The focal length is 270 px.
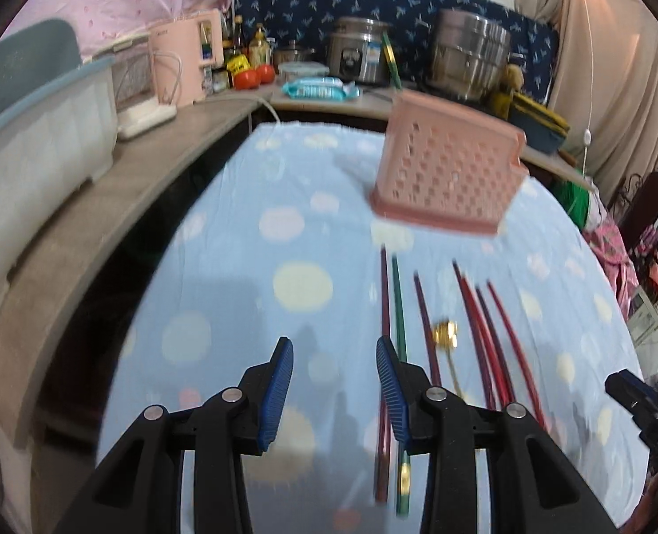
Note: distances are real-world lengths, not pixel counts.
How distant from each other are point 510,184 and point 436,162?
4.33 inches

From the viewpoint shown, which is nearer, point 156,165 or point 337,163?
point 156,165

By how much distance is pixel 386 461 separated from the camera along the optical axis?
152mm

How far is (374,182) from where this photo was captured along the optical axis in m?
0.372

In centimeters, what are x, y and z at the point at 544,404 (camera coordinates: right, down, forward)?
(20.6, 13.1, 17.5)

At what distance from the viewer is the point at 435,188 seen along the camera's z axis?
0.284 meters

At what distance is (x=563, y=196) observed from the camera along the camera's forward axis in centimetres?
72.8

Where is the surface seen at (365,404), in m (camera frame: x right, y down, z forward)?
(0.026, 0.100, 0.181)

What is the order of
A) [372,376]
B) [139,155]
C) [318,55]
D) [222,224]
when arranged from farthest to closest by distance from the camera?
[318,55], [139,155], [222,224], [372,376]

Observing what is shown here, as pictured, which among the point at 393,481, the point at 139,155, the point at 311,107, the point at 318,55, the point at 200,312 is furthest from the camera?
the point at 318,55

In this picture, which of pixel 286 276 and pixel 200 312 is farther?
pixel 286 276

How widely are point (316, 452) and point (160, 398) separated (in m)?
0.124

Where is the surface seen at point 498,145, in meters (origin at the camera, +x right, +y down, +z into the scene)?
(0.183, -0.133, 0.233)

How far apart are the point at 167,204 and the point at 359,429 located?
0.554 meters

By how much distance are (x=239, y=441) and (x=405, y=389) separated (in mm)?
53

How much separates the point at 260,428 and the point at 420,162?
27.9 centimetres

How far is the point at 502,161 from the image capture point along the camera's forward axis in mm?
247

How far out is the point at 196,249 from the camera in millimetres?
262

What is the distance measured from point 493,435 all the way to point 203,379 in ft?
0.628

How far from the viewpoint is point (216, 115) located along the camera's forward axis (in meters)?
0.443

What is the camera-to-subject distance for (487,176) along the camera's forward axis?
265 millimetres

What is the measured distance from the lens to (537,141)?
61.6cm

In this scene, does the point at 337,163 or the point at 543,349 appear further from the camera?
the point at 337,163
